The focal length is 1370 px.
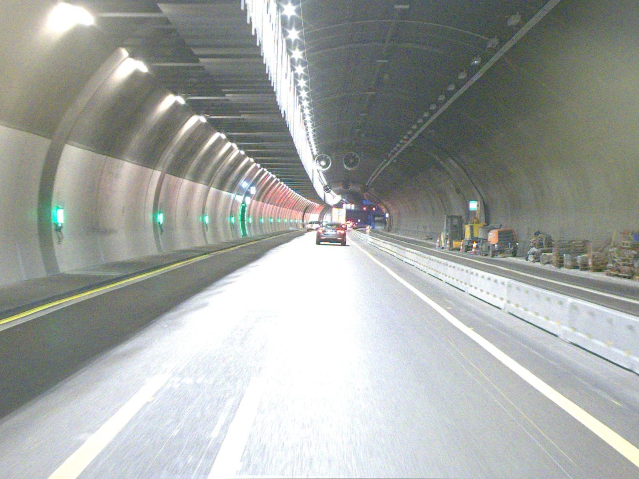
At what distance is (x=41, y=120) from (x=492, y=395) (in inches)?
681

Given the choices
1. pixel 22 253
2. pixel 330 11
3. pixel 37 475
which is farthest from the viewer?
pixel 330 11

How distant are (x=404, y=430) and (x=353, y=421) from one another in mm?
579

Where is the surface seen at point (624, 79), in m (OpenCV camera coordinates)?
(8.85, -4.62, 39.54)

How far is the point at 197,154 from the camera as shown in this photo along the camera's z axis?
54400 mm

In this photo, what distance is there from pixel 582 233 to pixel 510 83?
8785 mm

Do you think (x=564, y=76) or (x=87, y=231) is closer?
(x=87, y=231)

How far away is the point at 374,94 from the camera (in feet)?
234

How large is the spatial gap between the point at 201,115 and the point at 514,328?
29.2 m

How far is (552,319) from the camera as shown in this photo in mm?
19559

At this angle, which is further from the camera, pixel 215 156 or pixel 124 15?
pixel 215 156

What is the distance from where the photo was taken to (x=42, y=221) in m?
29.2

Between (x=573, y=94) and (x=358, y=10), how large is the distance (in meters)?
9.11

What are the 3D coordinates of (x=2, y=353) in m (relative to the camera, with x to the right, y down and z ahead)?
(-3.46, 1.24, 14.96)

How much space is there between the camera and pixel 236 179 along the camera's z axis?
7752cm

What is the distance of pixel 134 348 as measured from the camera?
51.1 ft

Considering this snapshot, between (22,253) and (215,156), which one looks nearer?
(22,253)

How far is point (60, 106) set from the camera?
28.0 m

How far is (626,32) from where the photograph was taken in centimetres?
3535

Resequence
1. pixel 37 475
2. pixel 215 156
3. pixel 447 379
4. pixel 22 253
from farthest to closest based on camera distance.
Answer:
pixel 215 156
pixel 22 253
pixel 447 379
pixel 37 475

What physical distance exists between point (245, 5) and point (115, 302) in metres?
5.60

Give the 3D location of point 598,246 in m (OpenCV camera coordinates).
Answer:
(10.57, 0.25, 51.62)

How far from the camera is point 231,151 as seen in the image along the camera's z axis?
65.8 meters
